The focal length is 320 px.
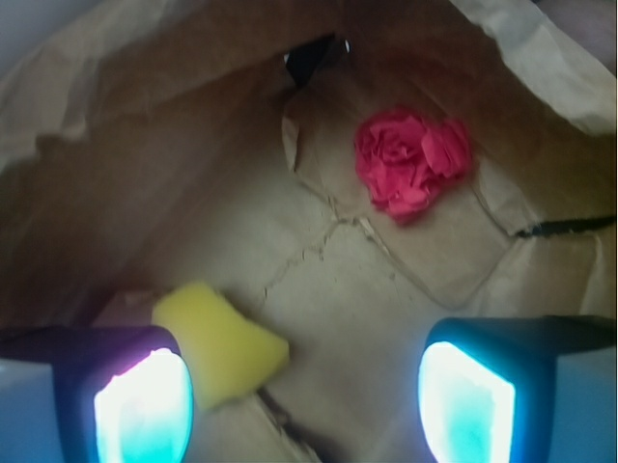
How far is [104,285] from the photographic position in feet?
0.617

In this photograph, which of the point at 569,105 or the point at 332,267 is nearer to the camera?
the point at 569,105

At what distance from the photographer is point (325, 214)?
19.8 centimetres

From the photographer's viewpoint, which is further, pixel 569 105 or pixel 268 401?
pixel 268 401

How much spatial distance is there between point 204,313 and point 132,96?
102 millimetres

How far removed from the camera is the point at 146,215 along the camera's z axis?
0.186 metres

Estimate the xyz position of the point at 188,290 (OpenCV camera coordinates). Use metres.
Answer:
(-0.051, 0.027, 0.156)

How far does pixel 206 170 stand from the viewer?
0.197 m

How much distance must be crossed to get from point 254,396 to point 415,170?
0.152 metres

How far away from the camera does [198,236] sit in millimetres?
199

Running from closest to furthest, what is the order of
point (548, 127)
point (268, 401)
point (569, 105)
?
1. point (569, 105)
2. point (548, 127)
3. point (268, 401)

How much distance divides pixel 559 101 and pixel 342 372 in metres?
0.157

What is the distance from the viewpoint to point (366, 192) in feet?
0.644

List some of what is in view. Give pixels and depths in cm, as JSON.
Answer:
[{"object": "paper bag", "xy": [146, 144], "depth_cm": 16.2}, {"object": "yellow sponge", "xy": [220, 340], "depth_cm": 14.7}, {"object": "red paper", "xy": [410, 158], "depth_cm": 17.0}]

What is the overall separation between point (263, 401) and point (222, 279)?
74 mm

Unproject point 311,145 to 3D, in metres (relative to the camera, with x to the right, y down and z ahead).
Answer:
(0.011, -0.057, 0.201)

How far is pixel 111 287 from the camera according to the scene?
0.627 ft

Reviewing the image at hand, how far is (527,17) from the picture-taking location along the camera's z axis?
0.086 meters
